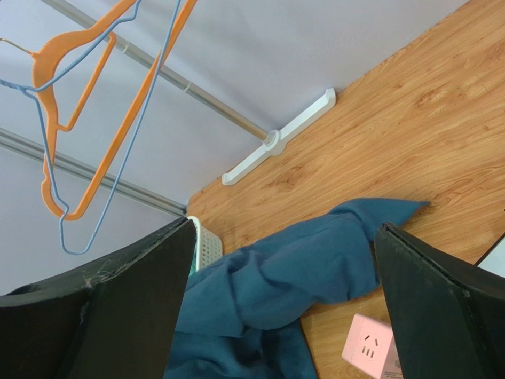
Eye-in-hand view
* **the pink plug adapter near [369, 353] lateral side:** right
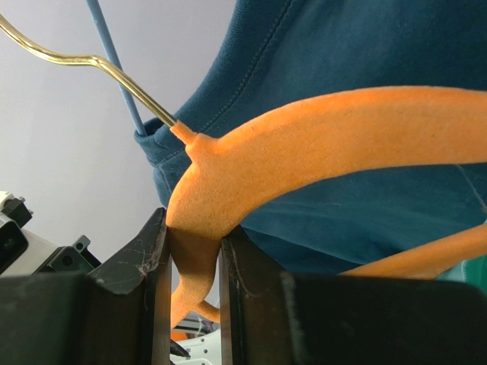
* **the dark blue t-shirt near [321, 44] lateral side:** right
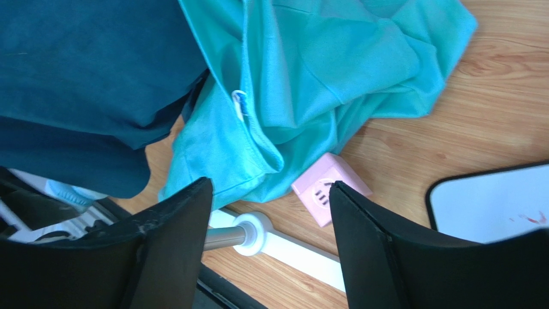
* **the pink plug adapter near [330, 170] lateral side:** right
